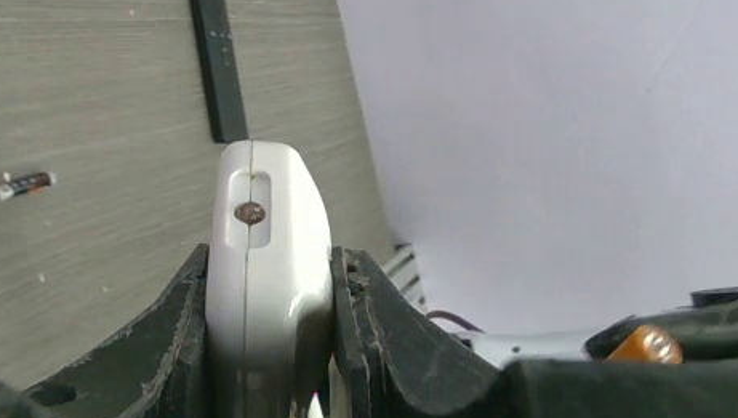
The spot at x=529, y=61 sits 31.3 inches from the camera.
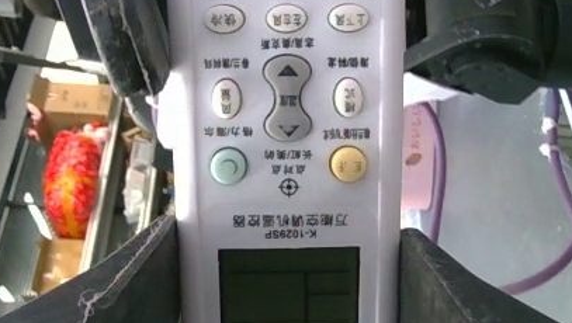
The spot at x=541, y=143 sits 19.3 inches from the camera.
